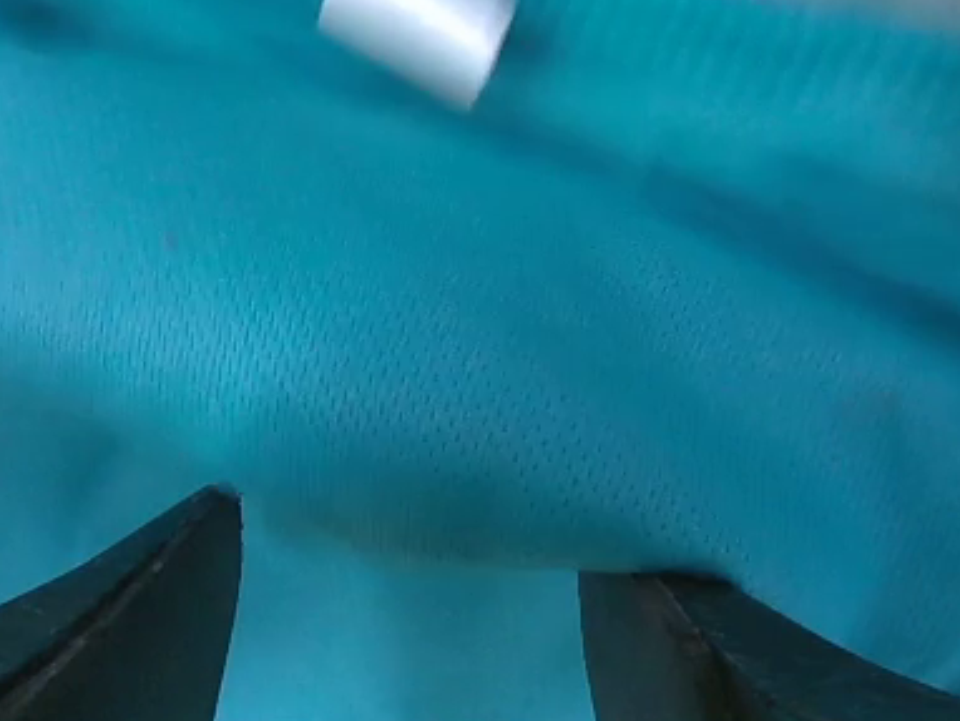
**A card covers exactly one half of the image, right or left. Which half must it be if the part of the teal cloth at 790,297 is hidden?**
right

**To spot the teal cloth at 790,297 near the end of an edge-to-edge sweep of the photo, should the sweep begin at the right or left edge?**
left

